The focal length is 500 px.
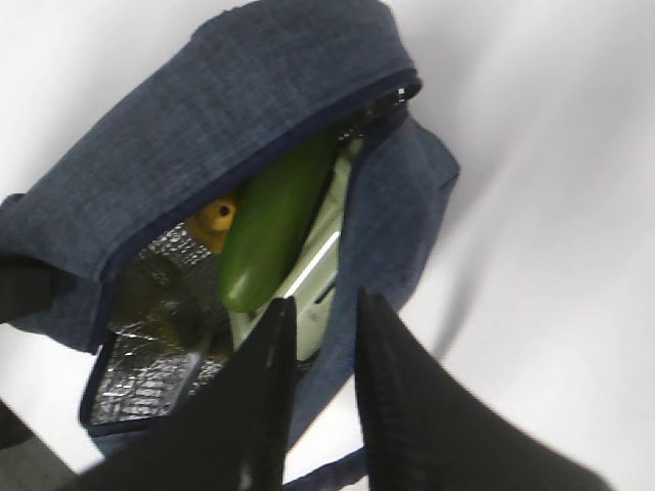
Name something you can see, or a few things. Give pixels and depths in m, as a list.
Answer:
- cucumber (271, 230): 0.257 m

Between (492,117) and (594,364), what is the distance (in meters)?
0.173

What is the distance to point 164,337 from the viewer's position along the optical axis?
28.9 cm

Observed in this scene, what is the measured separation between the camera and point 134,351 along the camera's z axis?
0.906 feet

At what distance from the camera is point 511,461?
6.1 cm

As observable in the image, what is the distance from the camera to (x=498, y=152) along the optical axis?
1.123ft

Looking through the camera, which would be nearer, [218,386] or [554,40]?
[218,386]

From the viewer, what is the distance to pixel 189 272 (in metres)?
0.321

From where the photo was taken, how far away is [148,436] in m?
0.066

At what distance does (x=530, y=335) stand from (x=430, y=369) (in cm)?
27.2

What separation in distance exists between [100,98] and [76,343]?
26.4 cm

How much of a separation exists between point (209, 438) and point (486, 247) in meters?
0.301

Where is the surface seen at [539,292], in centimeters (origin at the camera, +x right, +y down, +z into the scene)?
(13.7, 4.3, 32.9)

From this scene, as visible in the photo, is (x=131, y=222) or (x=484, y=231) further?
(x=484, y=231)

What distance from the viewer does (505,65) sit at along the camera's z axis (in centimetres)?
34.5

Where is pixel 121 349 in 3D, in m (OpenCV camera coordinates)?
(-0.113, 0.066, 0.273)

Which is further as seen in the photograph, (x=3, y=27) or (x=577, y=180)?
(x=3, y=27)

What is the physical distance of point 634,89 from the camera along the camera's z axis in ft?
1.044
